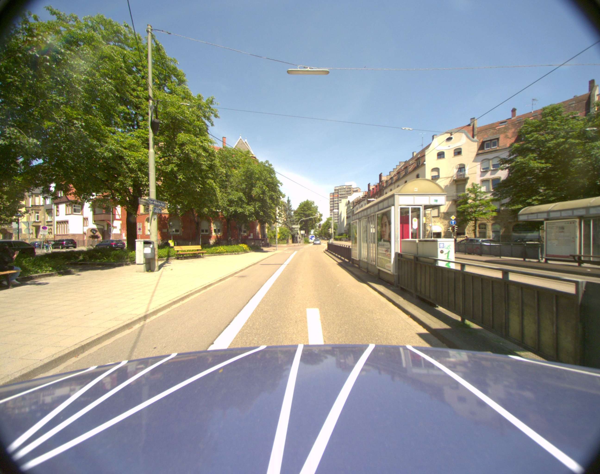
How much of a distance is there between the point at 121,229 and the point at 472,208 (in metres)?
62.6

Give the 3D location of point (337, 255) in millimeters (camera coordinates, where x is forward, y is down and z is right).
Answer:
(16491, 1278, 2812)

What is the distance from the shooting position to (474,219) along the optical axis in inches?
1282

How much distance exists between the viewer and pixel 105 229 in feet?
139

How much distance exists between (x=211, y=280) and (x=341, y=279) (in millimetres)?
4909

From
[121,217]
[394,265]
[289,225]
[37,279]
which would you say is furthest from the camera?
[289,225]

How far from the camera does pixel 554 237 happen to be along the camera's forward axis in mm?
10214

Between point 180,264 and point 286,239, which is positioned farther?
point 286,239

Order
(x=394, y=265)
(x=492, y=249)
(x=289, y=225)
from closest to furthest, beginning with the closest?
(x=394, y=265) < (x=492, y=249) < (x=289, y=225)

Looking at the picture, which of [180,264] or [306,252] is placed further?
[306,252]

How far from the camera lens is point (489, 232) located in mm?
33801

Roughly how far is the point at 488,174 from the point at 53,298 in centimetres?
4770

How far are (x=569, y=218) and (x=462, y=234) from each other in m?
32.5

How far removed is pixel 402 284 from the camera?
18.4ft

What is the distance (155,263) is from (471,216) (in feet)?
144

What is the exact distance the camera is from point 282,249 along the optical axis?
30.4 m

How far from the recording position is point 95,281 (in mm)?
7292

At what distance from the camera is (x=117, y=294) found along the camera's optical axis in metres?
5.91

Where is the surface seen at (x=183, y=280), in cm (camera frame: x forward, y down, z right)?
(783, 154, -438)

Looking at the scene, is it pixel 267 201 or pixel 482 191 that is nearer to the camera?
pixel 267 201

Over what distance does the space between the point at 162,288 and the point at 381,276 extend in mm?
7010

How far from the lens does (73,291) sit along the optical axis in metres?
6.02

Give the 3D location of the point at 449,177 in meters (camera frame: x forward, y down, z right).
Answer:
(37.02, -10.92, 26.13)
